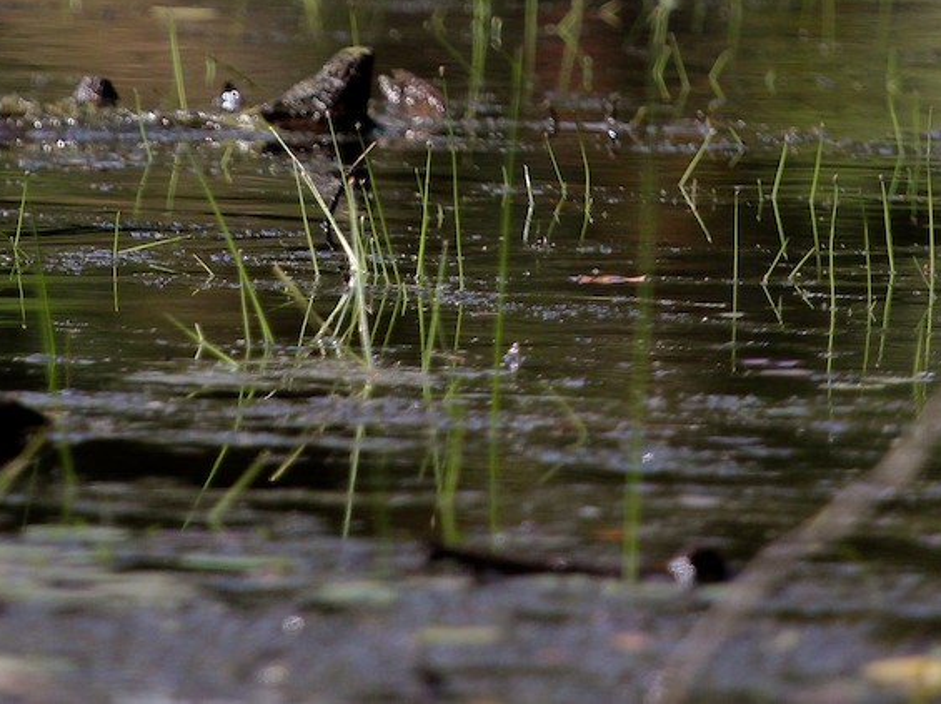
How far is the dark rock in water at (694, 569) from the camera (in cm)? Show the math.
Edge pixels: (666, 569), (729, 564)
Physical span ≈ 8.5 cm
Apparent span = √((729 - 666)² + (569 - 564)²) = 63 px
Focal length ≈ 6230 px
Distance = focal length × physical span / apparent span = 6230 × 8.5 / 63 = 840.6 cm
